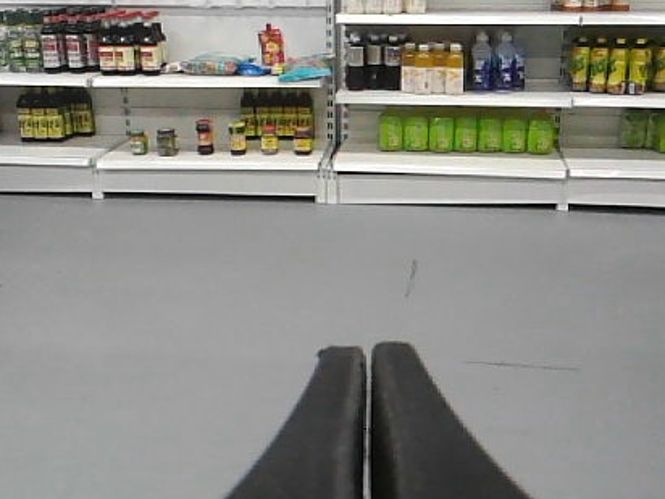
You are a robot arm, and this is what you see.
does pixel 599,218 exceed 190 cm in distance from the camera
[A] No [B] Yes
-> [B]
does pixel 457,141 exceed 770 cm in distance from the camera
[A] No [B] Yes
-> [A]
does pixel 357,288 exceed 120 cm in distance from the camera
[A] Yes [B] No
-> [A]
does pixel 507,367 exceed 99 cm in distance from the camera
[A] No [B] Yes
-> [B]
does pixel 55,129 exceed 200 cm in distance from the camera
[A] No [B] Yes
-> [B]
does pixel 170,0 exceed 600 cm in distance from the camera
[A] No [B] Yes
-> [A]
